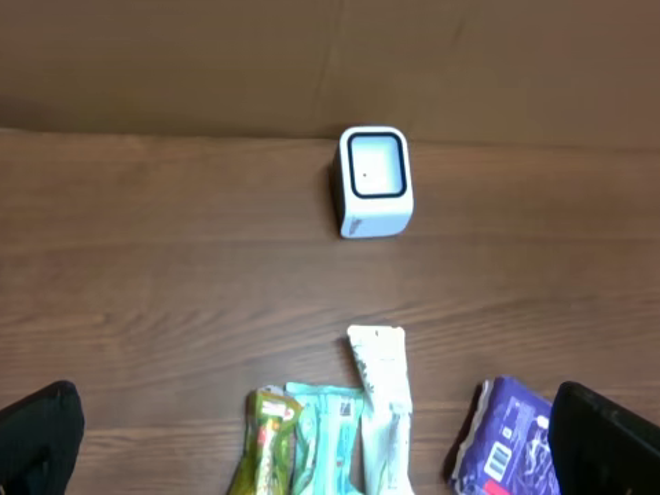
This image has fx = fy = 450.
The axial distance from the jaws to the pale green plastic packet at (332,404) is 28 centimetres.
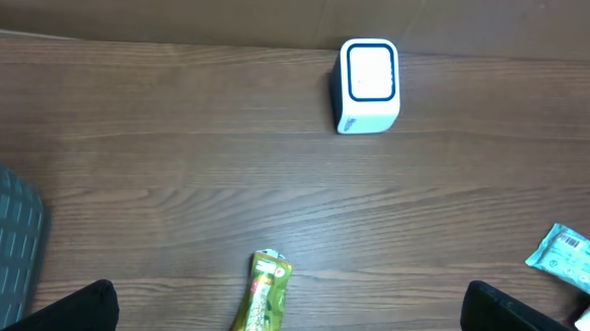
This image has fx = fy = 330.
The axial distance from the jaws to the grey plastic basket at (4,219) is 21 centimetres.
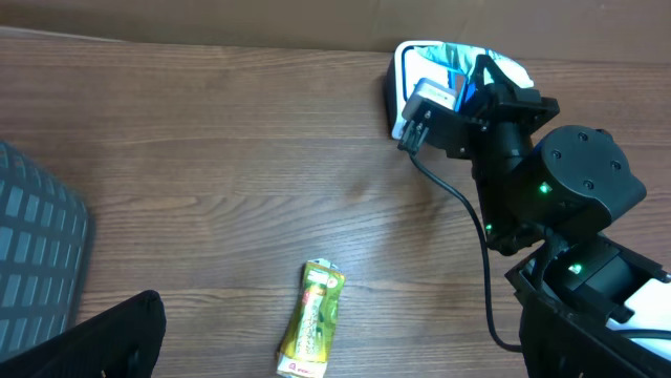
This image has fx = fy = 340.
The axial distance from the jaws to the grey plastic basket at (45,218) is 21 centimetres.
